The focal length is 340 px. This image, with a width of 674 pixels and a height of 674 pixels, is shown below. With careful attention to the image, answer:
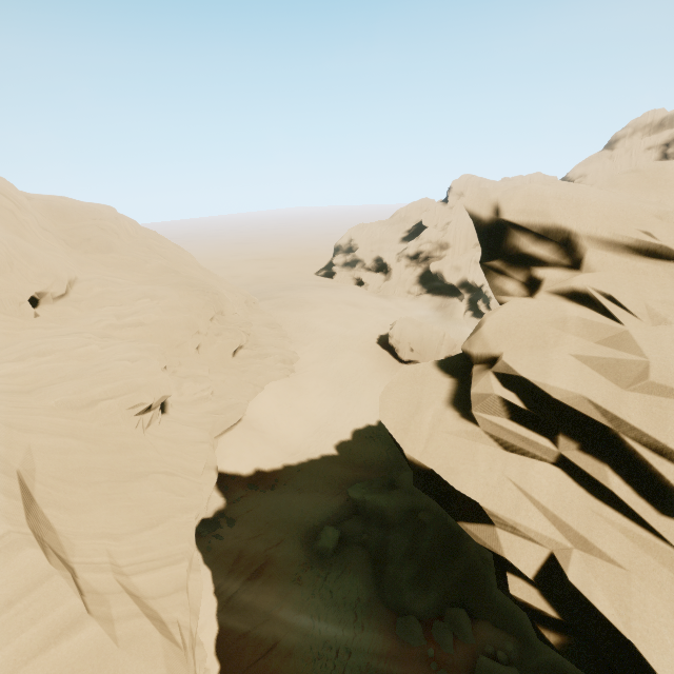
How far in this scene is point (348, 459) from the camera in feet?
99.8

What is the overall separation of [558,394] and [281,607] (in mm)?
18375

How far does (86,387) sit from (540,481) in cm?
1805

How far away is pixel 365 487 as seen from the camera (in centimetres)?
2245

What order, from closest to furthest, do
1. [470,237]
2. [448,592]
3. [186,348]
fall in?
[448,592] < [186,348] < [470,237]

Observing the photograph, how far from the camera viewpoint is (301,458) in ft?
96.4

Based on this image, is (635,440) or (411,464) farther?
(411,464)

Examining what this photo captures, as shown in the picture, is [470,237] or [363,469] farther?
[470,237]

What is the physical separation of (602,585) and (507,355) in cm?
291

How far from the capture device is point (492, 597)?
46.5 ft

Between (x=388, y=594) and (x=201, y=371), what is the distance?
1987cm

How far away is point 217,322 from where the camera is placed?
32.4m

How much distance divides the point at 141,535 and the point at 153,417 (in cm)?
747

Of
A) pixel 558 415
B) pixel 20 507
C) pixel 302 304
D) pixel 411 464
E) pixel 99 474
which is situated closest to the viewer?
pixel 558 415

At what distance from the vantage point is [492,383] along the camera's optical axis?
202 inches

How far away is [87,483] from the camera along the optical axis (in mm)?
12633

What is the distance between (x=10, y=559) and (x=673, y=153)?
118 metres

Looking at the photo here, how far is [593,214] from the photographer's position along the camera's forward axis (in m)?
5.76

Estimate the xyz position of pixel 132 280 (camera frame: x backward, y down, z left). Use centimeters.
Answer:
(-2841, -475, 1727)

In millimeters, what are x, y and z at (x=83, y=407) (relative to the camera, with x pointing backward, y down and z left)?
(-15094, 3137, 11344)

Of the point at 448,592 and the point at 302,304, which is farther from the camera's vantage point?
the point at 302,304

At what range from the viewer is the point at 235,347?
32.6m

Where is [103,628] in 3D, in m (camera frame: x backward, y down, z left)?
(-7.80, 6.74, 5.40)
